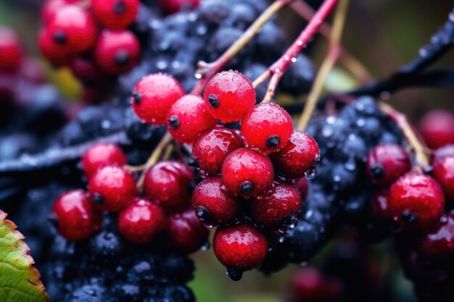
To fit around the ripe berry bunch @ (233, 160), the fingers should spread 3.0 cm.
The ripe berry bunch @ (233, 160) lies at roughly 10.8 cm from the camera.
